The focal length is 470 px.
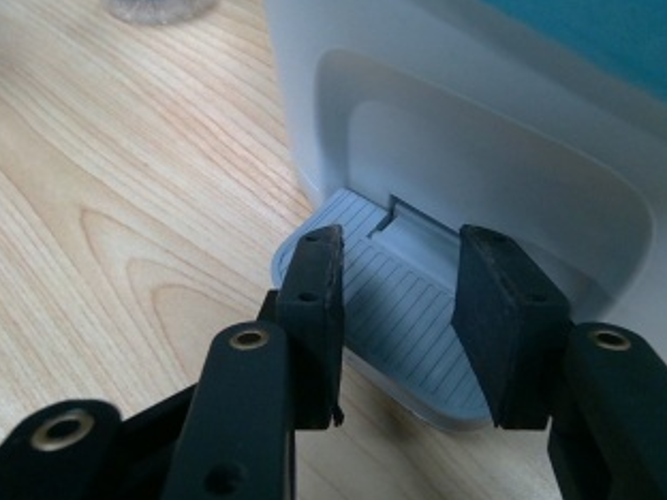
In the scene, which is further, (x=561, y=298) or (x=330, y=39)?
(x=330, y=39)

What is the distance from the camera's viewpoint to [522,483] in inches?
4.42

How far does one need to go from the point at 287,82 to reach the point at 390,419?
9.3cm

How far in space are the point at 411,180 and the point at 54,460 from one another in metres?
0.079

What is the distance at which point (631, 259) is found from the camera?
3.20 inches

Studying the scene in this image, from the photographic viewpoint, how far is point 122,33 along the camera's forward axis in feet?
0.776

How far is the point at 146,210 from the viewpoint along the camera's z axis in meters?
0.168

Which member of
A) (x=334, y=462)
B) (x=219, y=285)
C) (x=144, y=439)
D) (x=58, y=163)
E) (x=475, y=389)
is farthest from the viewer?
(x=58, y=163)

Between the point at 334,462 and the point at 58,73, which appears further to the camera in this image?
the point at 58,73

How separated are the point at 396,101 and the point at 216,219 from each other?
8.9 centimetres

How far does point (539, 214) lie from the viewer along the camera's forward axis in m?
0.088

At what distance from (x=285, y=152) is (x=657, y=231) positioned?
136 mm

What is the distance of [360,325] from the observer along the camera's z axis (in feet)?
0.320

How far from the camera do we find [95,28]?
0.786ft

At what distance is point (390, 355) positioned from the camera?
93 mm

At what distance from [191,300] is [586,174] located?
0.115m

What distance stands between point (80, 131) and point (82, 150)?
1.2 cm

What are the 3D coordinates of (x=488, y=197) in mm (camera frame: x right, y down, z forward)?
(30, -10, 88)

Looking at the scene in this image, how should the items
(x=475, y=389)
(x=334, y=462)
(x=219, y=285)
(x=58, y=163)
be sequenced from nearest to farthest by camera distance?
(x=475, y=389) < (x=334, y=462) < (x=219, y=285) < (x=58, y=163)

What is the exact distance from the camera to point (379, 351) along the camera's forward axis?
94 mm

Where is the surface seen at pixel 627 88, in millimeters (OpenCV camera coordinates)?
(40, -22, 61)

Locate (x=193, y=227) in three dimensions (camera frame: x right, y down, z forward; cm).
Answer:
(-4.8, -0.8, 16.2)

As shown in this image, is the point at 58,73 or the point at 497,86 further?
the point at 58,73
